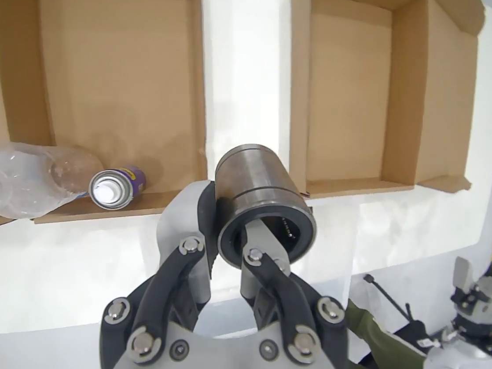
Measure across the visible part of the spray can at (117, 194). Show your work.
True size ≈ 4.5 cm
Opposite edges: (115, 169), (119, 209)
Size in pixels = √((119 − 115)² + (209 − 169)²) = 40 px
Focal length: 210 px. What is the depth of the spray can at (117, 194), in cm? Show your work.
Distance = focal length × true size ÷ size in pixels = 210 × 4.5 ÷ 40 = 23.6 cm
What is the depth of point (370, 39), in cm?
34.4
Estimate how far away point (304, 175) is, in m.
0.305
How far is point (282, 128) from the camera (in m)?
0.348
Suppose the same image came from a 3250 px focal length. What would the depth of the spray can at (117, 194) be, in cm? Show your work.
Distance = focal length × true size ÷ size in pixels = 3250 × 4.5 ÷ 40 = 365.6 cm
